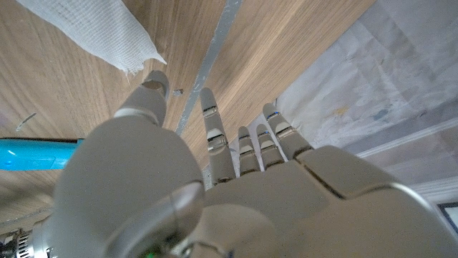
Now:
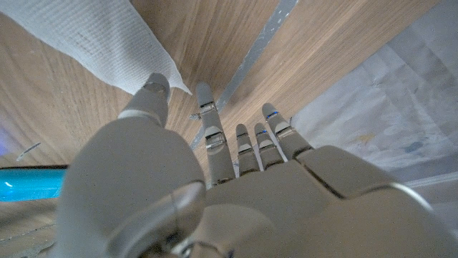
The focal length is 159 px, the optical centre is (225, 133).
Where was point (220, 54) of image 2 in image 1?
[191, 26]
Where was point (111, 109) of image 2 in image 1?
[97, 80]
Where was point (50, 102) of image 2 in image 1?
[41, 70]
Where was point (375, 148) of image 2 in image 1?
[349, 119]
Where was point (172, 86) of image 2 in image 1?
[149, 58]
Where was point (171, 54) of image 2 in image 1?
[145, 26]
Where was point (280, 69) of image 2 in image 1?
[253, 44]
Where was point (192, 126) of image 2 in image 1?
[176, 103]
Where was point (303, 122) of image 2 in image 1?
[288, 101]
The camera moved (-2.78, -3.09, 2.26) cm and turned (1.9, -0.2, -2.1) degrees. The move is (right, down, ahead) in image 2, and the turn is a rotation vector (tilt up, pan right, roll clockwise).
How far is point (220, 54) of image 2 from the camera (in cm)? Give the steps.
Same point in image 1: (191, 26)
Lens distortion: small, but non-square pixels can throw off triangulation
Estimated depth ≈ 15.2 cm
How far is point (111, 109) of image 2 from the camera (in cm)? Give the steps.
Same point in image 1: (97, 80)
Lens distortion: small, but non-square pixels can throw off triangulation
Estimated depth ≈ 15.6 cm
